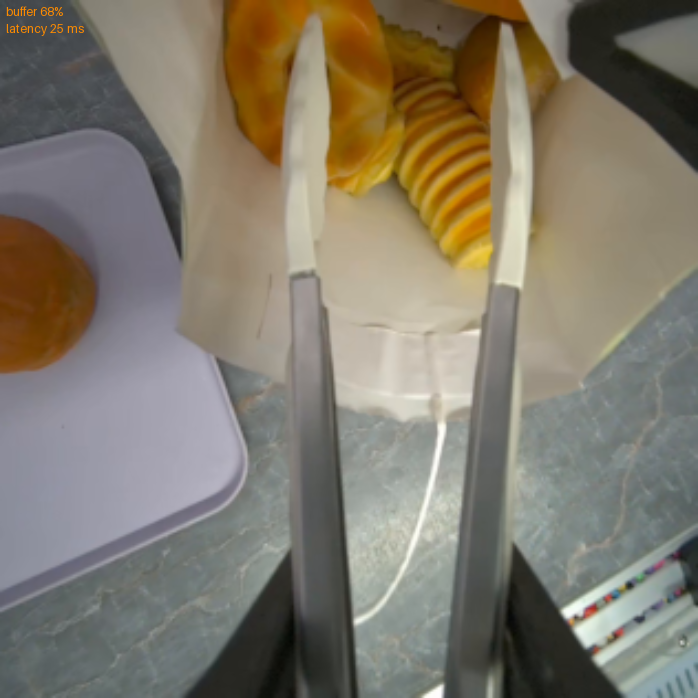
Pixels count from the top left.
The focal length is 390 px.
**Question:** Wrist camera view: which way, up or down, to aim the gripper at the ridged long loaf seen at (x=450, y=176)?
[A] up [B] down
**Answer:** A

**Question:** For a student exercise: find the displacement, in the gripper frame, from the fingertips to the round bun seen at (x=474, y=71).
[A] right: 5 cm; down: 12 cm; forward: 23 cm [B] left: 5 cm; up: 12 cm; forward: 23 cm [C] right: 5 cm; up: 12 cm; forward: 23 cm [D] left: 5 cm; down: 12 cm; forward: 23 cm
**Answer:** C

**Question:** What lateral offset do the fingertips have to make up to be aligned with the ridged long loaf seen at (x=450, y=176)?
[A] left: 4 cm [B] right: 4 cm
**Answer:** B

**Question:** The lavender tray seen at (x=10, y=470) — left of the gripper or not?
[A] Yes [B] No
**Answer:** A

